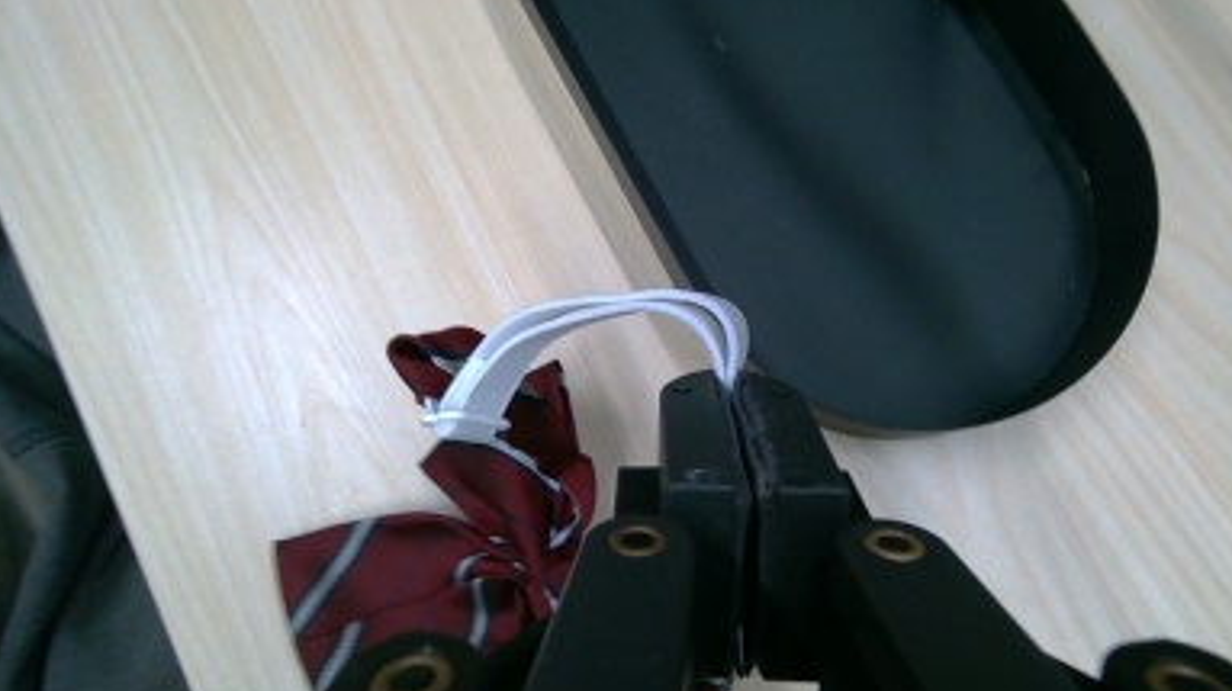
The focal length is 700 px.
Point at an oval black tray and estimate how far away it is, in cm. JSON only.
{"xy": [1101, 294], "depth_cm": 23.6}
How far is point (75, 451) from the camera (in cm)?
31.6
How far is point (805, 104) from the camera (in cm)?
25.3
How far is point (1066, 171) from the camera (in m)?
0.250
